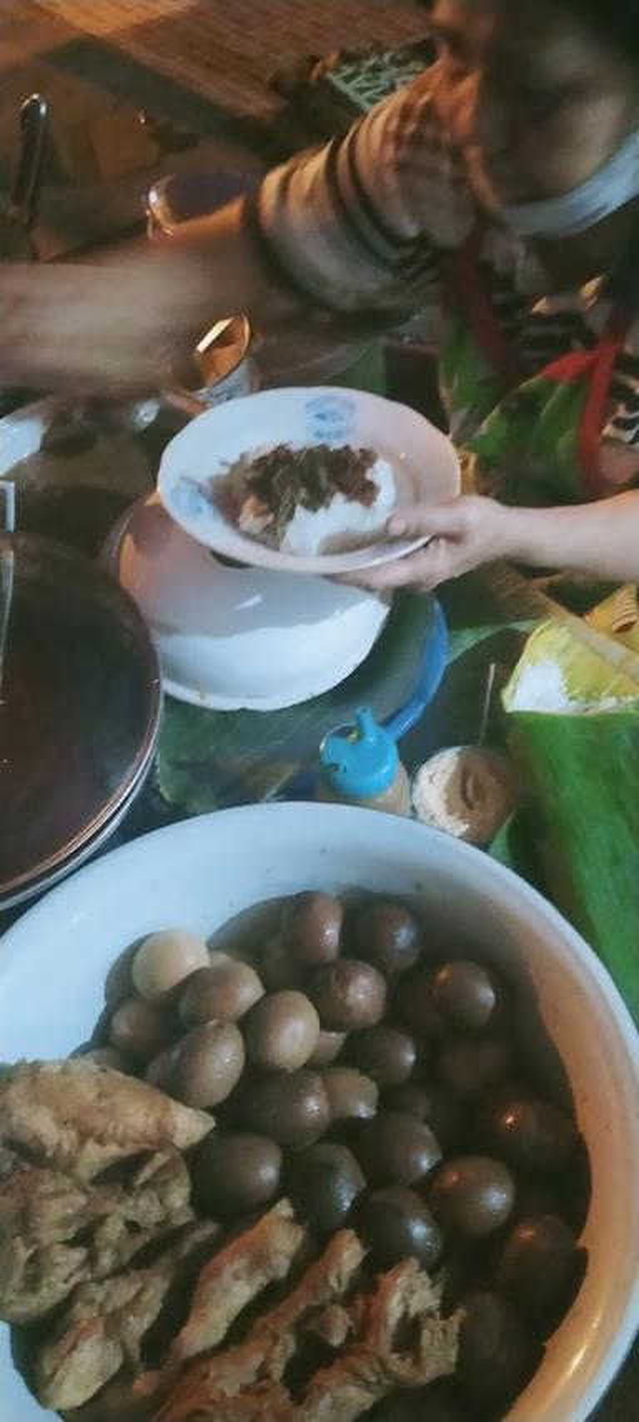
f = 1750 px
Tell me the distance between the camera and the blue plastic lid at (360,760). In feet, please. Just the number. 3.7
camera to the white porcelain bowl at (302,428) distance pls
In feet, please. Just the number. 4.0
Give me the depth of the spot at (491,313). In feet, please. Just the number. 4.3
depth from camera for the spot at (631,428)
In feet, please. Just the number. 4.1
i need the depth for the spot at (150,928)
In feet, please. Just the number. 3.7
What's the range from the camera to the spot at (345,193), in feet? Just the number. 4.3
